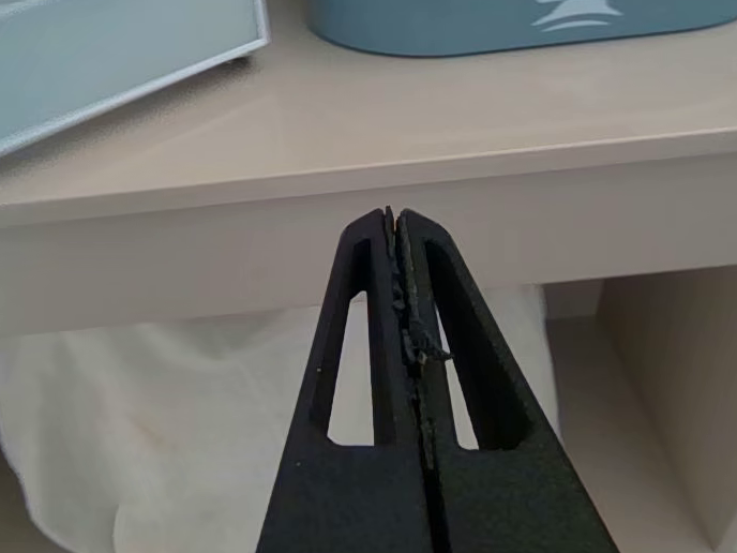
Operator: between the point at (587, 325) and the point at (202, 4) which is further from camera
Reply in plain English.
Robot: Depth comparison of the point at (587, 325) and the point at (202, 4): the farther is the point at (587, 325).
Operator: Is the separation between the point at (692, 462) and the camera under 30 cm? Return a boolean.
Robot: False
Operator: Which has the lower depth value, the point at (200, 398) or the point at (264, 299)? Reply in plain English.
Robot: The point at (200, 398) and the point at (264, 299) differ in depth, and the closer of them is the point at (264, 299).
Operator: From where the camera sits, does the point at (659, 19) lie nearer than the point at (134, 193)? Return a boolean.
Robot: False
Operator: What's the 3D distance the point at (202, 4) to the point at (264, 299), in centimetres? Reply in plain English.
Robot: The distance from the point at (202, 4) to the point at (264, 299) is 17.9 cm.
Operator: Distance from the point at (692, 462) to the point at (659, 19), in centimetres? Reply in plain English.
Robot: The estimated distance from the point at (692, 462) to the point at (659, 19) is 47.6 cm.
